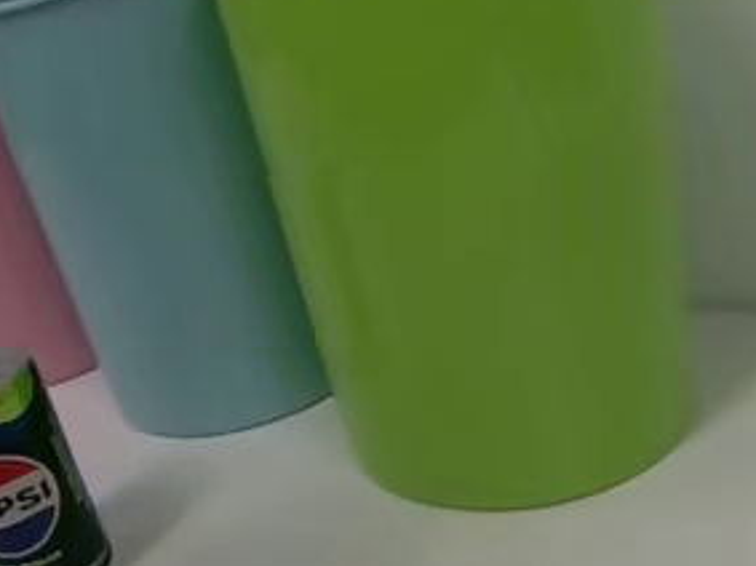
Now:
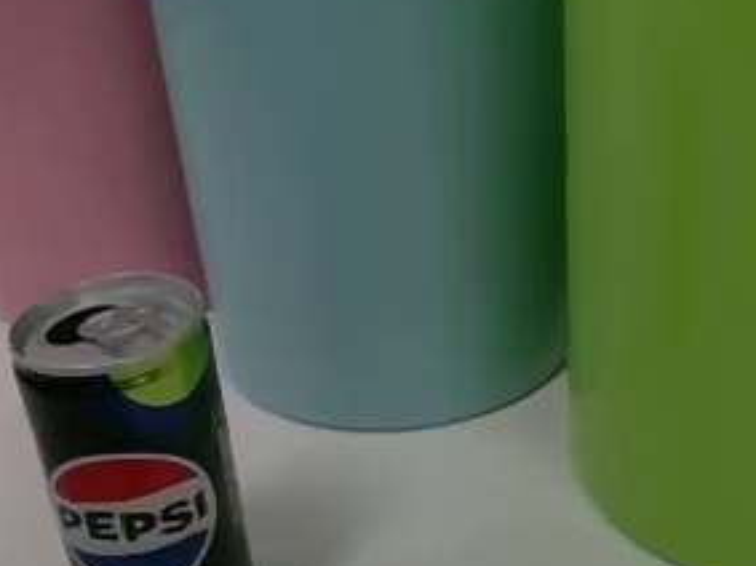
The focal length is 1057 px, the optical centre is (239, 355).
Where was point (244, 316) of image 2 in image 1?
[112, 361]
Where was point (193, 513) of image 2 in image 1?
[41, 495]
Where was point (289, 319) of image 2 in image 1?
[139, 359]
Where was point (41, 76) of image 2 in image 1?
out of view
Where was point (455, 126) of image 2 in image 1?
[220, 209]
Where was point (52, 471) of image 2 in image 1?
out of view
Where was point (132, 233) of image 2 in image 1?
[38, 310]
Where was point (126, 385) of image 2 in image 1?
out of view
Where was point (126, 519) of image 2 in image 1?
out of view
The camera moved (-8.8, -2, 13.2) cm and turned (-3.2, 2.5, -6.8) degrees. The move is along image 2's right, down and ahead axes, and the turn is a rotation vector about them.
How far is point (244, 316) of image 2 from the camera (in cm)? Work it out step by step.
In image 1: (112, 361)
Lens distortion: small
With the camera's turn undone = (112, 361) rotated by (3.2, -2.5, 6.8) degrees = (68, 284)
Disparity in x = 68 - 244 = -176 px
Pixels from centre = 68 - 239 = -171 px
Depth = (focal length * move right - pixels from centre * move ahead) / disparity = (1057 * (-8.8) - (-171) * 13.2) / (-176) = (-9301.6 - (-2257.2)) / (-176) = -7044.4 / (-176) = 40.0 cm
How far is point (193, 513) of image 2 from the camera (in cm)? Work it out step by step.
In image 1: (41, 495)
Lens distortion: small
With the camera's turn undone = (41, 495) rotated by (3.2, -2.5, 6.8) degrees = (-18, 409)
Disparity in x = -18 - 193 = -211 px
Pixels from centre = -18 - 239 = -257 px
Depth = (focal length * move right - pixels from centre * move ahead) / disparity = (1057 * (-8.8) - (-257) * 13.2) / (-211) = (-9301.6 - (-3392.4)) / (-211) = -5909.2 / (-211) = 28.0 cm
